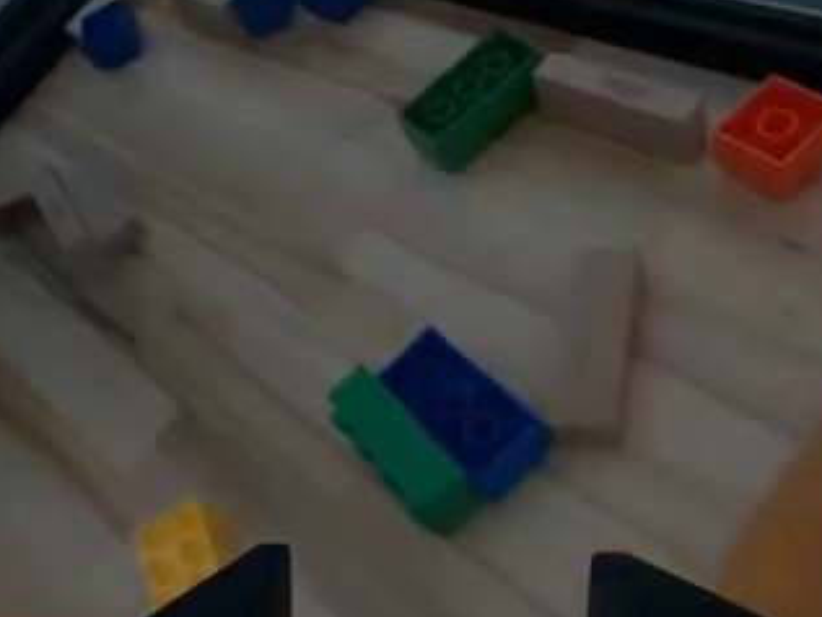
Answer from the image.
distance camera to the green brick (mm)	374
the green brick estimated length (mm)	70
